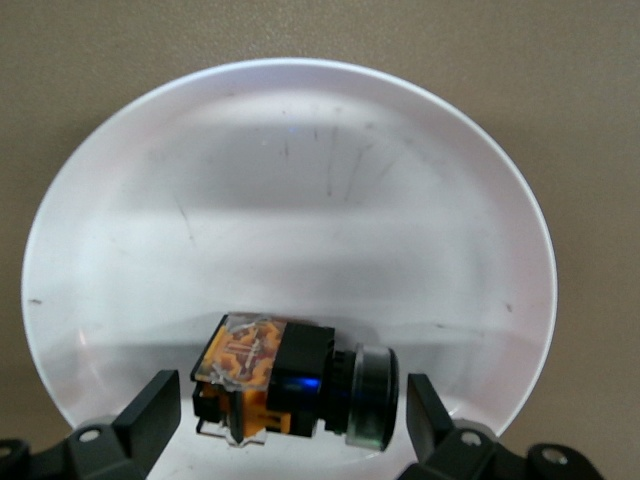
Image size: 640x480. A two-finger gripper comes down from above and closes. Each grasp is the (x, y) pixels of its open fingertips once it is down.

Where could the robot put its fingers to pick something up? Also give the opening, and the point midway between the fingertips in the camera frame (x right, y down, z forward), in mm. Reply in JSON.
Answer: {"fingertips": [[185, 378], [407, 369]], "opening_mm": 86, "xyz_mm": [-10, 52, 150]}

